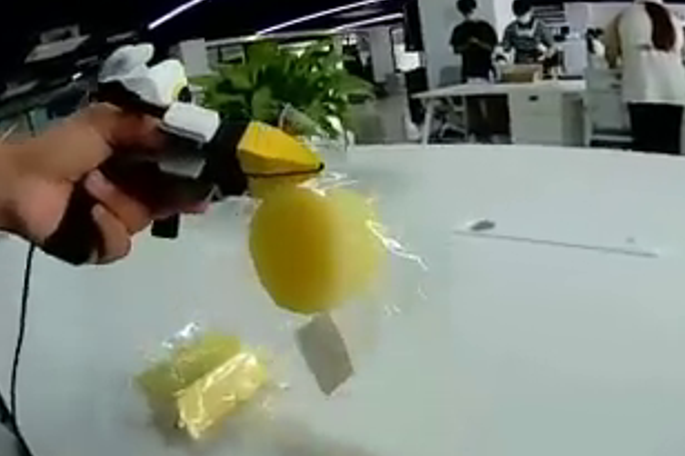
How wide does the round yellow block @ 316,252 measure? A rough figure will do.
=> approximately 8 centimeters
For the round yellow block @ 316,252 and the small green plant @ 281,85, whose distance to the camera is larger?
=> the small green plant
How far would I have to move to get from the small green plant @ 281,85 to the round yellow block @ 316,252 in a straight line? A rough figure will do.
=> approximately 67 centimeters
